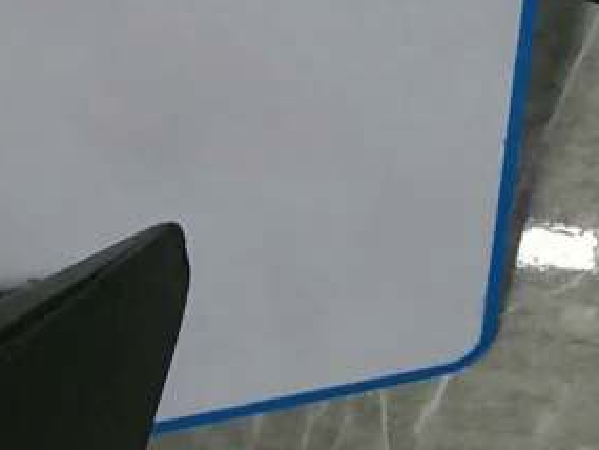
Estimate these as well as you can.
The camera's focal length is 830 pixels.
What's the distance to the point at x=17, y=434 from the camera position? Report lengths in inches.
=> Its depth is about 4.0 in.
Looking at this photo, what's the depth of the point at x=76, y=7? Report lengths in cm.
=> About 25.5 cm.
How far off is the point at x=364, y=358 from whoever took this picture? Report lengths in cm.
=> 36.2 cm.
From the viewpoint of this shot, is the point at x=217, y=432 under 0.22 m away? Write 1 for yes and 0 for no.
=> 0
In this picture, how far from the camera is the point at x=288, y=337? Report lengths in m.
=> 0.345 m, roughly.
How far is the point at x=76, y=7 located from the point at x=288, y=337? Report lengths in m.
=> I'd say 0.155 m.
